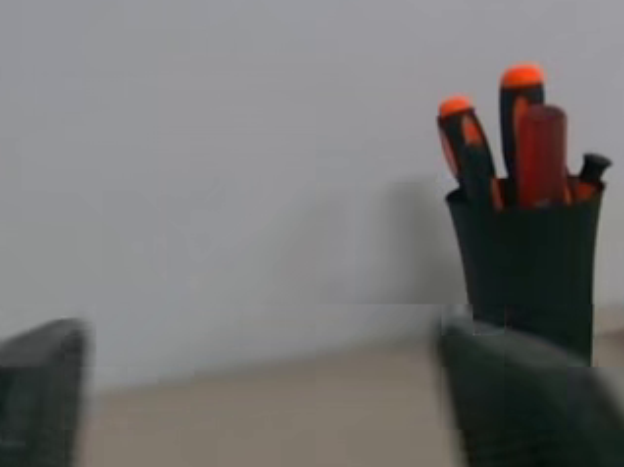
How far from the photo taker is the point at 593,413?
0.252ft

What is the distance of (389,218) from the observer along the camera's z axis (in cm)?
56.0

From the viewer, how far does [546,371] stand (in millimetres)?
83

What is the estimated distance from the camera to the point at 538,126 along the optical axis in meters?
0.428

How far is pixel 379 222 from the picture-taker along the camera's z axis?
1.837 ft

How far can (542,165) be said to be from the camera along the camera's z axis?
1.420ft
